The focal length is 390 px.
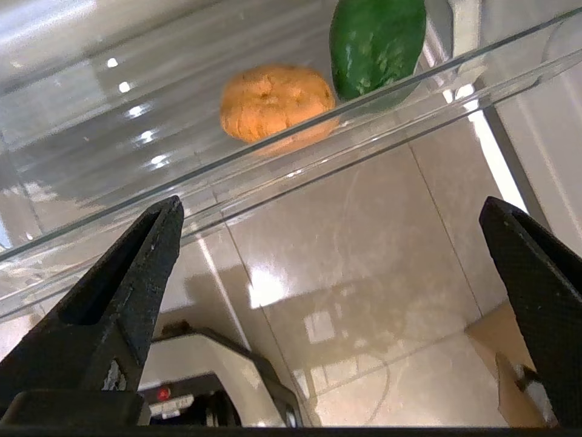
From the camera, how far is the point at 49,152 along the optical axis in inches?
15.85

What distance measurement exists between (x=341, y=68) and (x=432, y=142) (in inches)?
34.15

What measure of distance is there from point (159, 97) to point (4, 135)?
0.523 ft

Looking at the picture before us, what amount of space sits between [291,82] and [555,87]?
0.186m

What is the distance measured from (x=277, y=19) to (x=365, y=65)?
0.172 metres

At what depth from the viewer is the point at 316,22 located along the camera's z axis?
404 mm

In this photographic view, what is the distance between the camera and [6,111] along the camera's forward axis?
15.69 inches

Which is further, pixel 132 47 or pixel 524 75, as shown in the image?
pixel 132 47

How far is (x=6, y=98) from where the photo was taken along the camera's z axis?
39.9 centimetres

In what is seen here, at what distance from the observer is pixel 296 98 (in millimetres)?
276

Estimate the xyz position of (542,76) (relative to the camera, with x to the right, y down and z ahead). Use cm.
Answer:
(18.0, -10.1, 27.2)

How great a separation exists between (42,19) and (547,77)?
1.374ft

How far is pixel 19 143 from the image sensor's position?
402 millimetres

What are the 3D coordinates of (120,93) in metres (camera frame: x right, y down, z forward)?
(-0.172, -0.127, 0.401)

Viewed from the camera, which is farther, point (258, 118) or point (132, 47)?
point (132, 47)

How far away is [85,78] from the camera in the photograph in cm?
40.0

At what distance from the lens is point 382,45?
271 millimetres

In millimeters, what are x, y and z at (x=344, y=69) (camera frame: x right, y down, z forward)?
(39, -108, 281)

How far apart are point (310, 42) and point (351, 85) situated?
0.146 m

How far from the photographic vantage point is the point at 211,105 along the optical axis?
1.307ft
